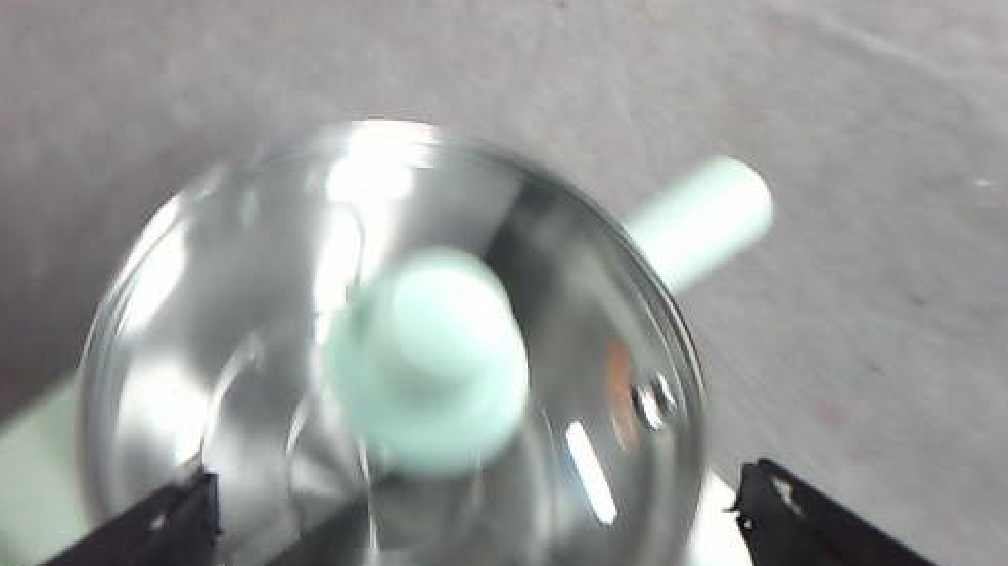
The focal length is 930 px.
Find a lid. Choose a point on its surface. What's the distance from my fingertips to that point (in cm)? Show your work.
Where the fingertips would meet: pixel (489, 493), depth ≈ 12.3 cm
Lid: pixel (428, 370), depth ≈ 19.9 cm
Forward = object depth - fingertip depth = 19.9 - 12.3 = 7.6 cm
Right of the fingertips ≈ -1.2 cm
Down from the fingertips ≈ -0.8 cm
Distance = sqrt(forward^2 + right^2 + down^2) = sqrt(7.6^2 + (-1.2)^2 + (-0.8)^2) = 7.7 cm
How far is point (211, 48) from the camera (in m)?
0.45
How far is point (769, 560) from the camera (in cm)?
11.0
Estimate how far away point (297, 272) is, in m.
0.27
